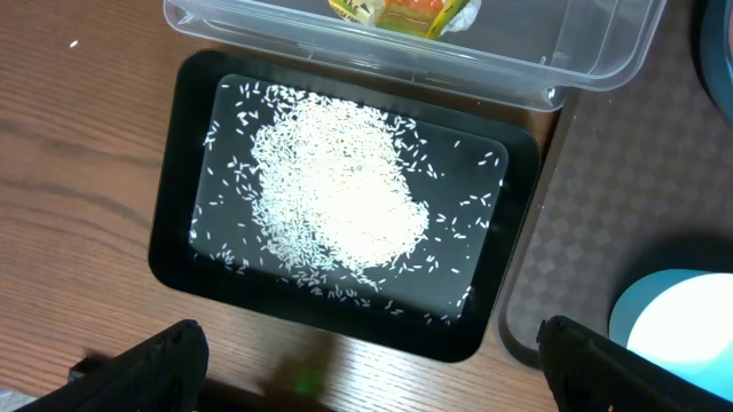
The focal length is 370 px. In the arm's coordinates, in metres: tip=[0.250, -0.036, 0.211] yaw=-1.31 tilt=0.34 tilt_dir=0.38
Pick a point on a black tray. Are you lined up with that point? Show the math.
Black tray: at (195, 275)
Where the gripper would land: (378, 214)
Gap right in the picture ~ -0.160 m
Gap up in the picture ~ -0.057 m
Picture right, in the arm's axes = (cos(yaw), sin(yaw)) = (cos(-1.31), sin(-1.31)) = (0.258, -0.966)
Picture up, in the arm's axes = (-sin(yaw), cos(yaw)) = (0.966, 0.258)
Move = gap right * picture right + gap up * picture up = -0.160 * (0.258, -0.966) + (-0.057) * (0.966, 0.258) = (-0.096, 0.140) m
New position = tip + move = (0.250, -0.036) + (-0.096, 0.140) = (0.154, 0.104) m
Length of the move = sqrt((-0.096)**2 + 0.140**2) = 0.170 m
Lined up (within 0.02 m)? 0.170 >= 0.02, so no
